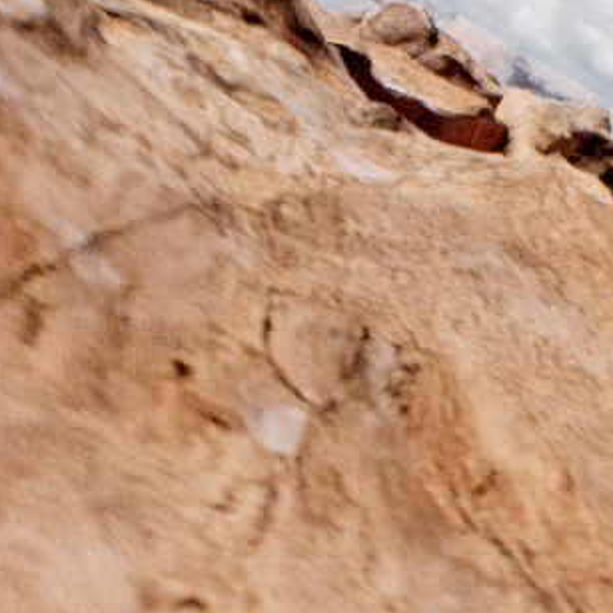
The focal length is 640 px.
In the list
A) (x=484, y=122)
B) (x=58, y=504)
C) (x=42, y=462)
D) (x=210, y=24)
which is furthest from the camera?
(x=484, y=122)

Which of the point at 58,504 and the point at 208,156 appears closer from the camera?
the point at 58,504

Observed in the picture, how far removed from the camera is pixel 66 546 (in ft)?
8.64

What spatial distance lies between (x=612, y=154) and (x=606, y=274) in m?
49.8

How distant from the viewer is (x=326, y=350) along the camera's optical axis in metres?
6.15

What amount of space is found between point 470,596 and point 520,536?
3.42 feet

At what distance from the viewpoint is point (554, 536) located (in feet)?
17.7

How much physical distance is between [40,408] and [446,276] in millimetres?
5965

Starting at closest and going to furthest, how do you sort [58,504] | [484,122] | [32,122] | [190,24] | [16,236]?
[58,504] → [16,236] → [32,122] → [190,24] → [484,122]

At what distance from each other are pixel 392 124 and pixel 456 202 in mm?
6792

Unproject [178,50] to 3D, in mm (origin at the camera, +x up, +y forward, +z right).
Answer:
(3614, 9721, -1832)

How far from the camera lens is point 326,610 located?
11.6 feet

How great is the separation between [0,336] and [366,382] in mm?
3440

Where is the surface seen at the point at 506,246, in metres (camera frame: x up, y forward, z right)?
(0.84, 9.59, 2.96)

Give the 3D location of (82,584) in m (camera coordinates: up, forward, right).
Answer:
(-1.14, 2.50, -0.91)

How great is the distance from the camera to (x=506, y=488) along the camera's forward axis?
18.9 ft

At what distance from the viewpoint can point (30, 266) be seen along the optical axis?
4.24 m

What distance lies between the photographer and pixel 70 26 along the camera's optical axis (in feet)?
23.2

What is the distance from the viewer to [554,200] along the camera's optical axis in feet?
36.7

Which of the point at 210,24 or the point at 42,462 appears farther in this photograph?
the point at 210,24

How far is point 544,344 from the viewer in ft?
26.9

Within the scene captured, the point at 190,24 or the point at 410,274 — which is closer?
the point at 410,274

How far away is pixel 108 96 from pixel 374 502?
15.4 ft
